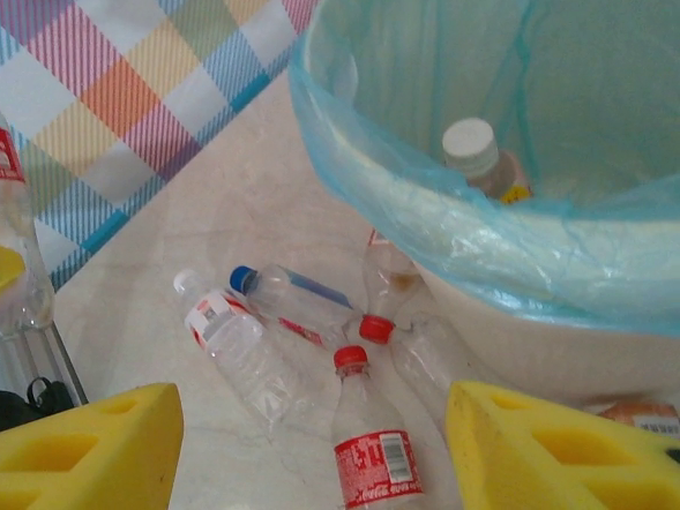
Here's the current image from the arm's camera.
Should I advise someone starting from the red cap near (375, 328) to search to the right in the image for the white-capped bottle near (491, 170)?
yes
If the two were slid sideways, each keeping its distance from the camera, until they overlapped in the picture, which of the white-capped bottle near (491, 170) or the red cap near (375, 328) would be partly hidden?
the red cap
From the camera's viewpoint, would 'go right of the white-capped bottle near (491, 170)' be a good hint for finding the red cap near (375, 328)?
no
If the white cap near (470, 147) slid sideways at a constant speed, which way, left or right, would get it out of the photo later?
left
